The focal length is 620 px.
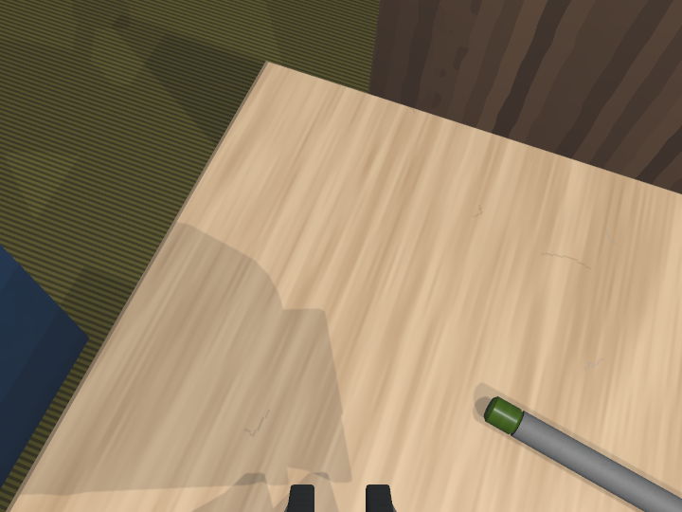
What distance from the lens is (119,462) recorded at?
172 mm

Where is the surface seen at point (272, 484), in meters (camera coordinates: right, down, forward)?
(-0.019, 0.063, 0.172)

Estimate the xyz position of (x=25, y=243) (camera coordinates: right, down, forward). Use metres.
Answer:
(-0.506, -0.020, 0.989)

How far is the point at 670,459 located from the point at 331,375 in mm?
102

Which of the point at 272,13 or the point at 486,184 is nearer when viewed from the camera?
the point at 486,184

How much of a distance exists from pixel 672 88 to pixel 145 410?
0.433 metres

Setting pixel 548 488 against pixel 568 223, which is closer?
pixel 548 488

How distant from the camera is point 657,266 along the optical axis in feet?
0.684

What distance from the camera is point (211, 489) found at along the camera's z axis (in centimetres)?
17.0

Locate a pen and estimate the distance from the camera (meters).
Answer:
[581,458], 0.171 meters

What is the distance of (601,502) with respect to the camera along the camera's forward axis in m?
0.174

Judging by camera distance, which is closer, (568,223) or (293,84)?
(568,223)

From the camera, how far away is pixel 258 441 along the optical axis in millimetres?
177

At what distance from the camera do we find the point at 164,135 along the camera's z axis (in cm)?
109.7

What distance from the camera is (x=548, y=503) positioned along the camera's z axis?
6.81 inches

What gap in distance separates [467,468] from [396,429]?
23 mm

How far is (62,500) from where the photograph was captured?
0.167 m

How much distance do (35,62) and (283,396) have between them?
3.912 feet
